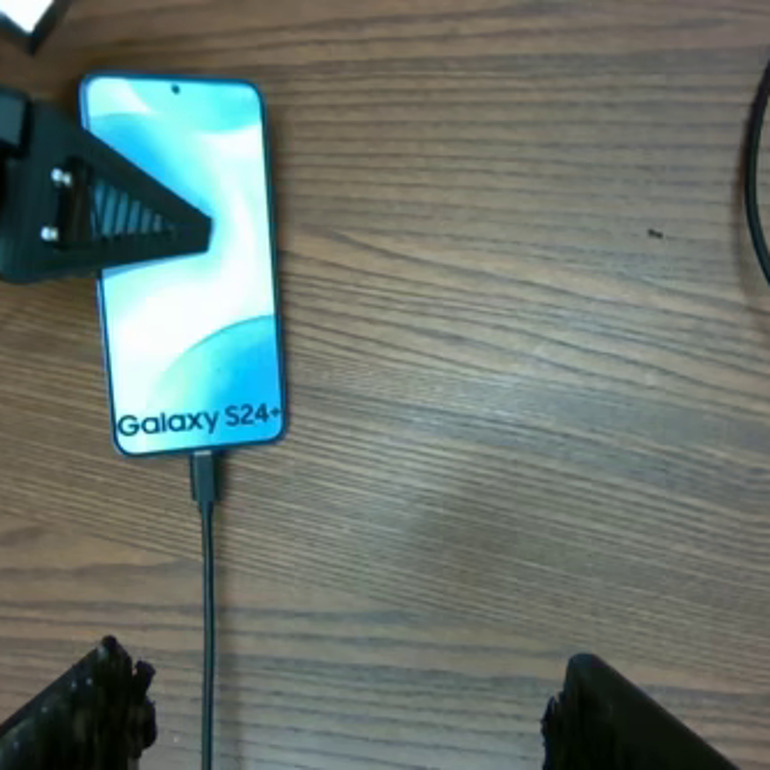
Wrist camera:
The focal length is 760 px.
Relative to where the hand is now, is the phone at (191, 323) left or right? Left
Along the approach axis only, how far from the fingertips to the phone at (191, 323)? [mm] 238 millimetres
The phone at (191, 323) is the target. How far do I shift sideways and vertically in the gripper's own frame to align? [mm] 75 millimetres left and 28 millimetres down
